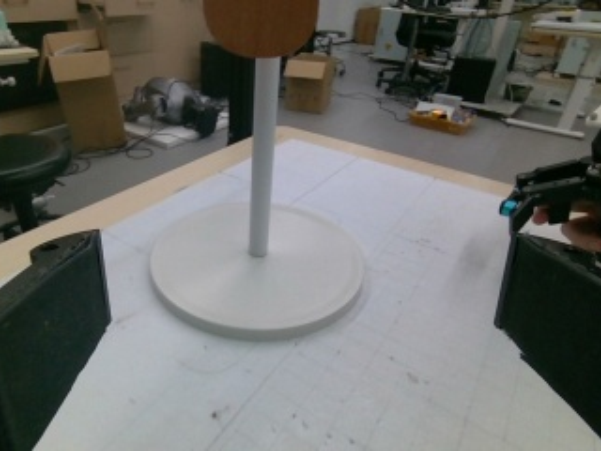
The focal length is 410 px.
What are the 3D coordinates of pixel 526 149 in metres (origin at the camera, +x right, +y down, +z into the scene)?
(1.447, -0.490, 2.765)

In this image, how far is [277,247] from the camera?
0.420 metres

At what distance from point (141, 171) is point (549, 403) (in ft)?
6.573

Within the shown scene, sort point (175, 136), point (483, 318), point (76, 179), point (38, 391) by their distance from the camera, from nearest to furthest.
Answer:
point (38, 391), point (483, 318), point (76, 179), point (175, 136)

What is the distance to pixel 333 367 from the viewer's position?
30.9cm

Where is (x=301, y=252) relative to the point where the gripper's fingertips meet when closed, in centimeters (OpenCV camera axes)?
(0.1, 2.0, 30.2)

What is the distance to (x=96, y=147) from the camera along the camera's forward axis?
2192 mm

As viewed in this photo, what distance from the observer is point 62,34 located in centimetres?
214.6

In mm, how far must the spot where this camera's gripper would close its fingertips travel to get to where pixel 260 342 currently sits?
225

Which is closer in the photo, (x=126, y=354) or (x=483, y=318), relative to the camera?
(x=126, y=354)

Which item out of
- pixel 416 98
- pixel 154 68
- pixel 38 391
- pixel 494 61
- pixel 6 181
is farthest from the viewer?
pixel 416 98

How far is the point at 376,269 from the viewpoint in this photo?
0.422 metres

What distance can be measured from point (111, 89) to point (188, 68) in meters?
1.272

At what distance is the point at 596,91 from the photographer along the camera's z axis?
160.28 inches

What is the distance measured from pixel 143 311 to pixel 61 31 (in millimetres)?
2696

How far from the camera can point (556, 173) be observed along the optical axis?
41.1cm

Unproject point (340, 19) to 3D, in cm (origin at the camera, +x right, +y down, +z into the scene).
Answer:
(47.4, -247.5, 495.7)

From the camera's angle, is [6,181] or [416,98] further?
[416,98]

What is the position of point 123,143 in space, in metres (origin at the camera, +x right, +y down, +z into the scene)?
(-1.025, -0.471, 2.261)

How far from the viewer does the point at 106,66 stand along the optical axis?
75.48 inches

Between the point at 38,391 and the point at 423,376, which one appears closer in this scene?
the point at 38,391

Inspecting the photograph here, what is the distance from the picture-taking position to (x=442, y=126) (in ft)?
9.683

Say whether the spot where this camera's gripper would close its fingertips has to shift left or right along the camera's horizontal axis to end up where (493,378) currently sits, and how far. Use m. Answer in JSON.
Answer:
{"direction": "right", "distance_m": 0.144}

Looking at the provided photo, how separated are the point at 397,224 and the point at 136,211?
322 millimetres

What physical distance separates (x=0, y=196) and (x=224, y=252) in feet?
3.020

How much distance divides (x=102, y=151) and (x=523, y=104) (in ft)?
11.132

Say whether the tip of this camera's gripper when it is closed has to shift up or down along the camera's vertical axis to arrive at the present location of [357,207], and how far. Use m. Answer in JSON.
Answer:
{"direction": "up", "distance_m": 0.030}
